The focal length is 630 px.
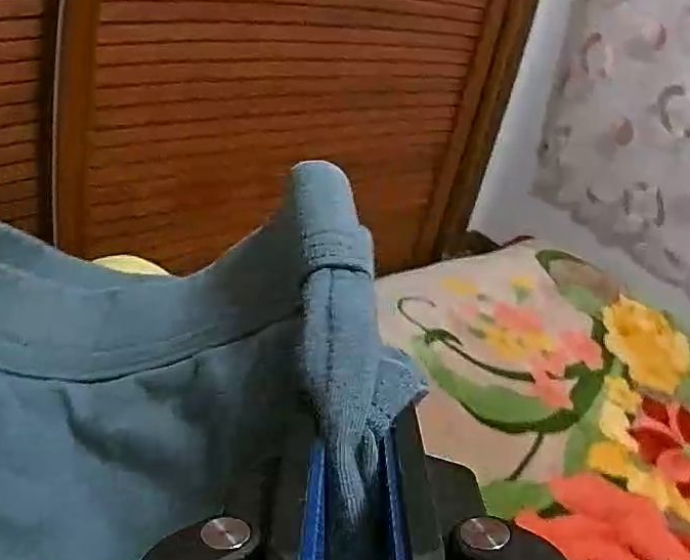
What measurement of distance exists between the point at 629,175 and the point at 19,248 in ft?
6.042

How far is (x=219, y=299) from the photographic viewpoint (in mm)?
152

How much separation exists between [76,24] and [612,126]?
1584 millimetres

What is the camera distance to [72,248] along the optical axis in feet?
2.397

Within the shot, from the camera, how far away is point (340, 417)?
0.347 ft

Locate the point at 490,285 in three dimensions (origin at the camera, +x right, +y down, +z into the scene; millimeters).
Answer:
(244, 9, 1049)

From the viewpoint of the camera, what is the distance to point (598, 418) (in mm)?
842

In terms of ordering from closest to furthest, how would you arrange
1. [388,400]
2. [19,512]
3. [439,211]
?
[388,400] → [19,512] → [439,211]

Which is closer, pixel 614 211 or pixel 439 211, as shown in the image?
pixel 439 211

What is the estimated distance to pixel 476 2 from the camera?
36.60 inches

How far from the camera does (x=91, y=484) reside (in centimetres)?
15.0

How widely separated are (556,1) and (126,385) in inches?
75.82

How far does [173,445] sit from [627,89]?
1842 mm

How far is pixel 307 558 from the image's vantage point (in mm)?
76

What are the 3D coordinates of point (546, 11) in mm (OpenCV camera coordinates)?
(614, -814, 1754)

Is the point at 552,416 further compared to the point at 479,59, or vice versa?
the point at 479,59

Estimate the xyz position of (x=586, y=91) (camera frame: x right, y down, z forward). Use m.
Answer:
(0.727, -0.563, 1.766)

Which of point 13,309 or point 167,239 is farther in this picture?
point 167,239

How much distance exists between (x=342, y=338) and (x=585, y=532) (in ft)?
2.257

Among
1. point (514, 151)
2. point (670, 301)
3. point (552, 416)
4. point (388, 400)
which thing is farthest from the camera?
point (514, 151)

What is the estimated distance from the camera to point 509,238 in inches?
82.77

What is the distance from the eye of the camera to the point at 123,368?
15.6 centimetres

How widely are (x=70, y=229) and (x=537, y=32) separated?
158.0 centimetres
